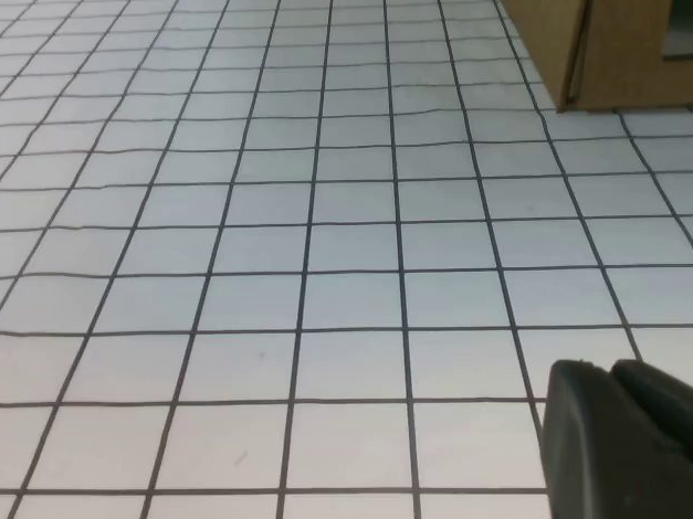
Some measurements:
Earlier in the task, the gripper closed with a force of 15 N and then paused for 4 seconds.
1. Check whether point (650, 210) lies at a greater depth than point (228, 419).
yes
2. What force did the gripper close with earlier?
15 N
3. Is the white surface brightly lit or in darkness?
Brightly lit
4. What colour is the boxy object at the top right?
The boxy object at the top right is brown.
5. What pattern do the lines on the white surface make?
The dark lines cross to form a grid.
